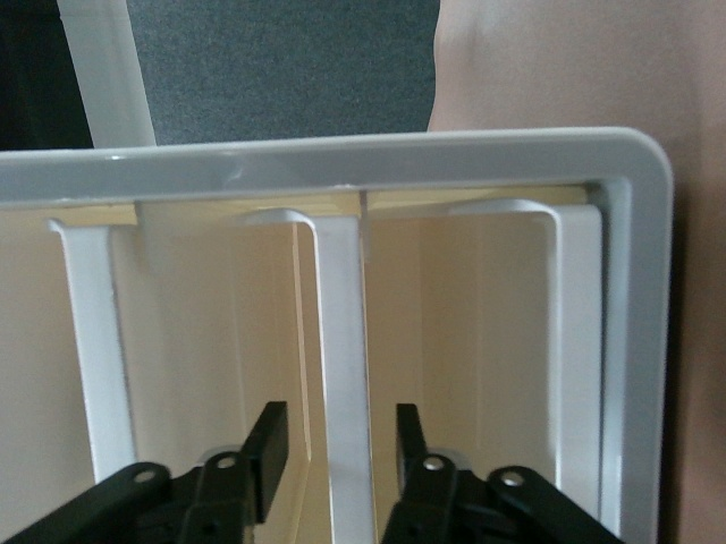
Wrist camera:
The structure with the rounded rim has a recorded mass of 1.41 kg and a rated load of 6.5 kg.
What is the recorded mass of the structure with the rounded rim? Its recorded mass is 1.41 kg.
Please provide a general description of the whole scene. The photograph shows a close view of a pale structure with a rounded grey rim, upright bars and a cream-coloured interior. Two black gripper fingers reach in from the bottom edge. A dark grey, textured surface is visible at the top, and a smooth pinkish-beige surface is visible on the right.
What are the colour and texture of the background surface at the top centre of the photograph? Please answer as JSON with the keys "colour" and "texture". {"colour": "dark grey", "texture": "carpet-like"}
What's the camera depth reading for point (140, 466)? 11.0 centimeters
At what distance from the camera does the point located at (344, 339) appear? 11.6 centimeters
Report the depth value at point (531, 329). 14.6 centimeters
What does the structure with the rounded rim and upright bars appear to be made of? It appears to be made of plastic.
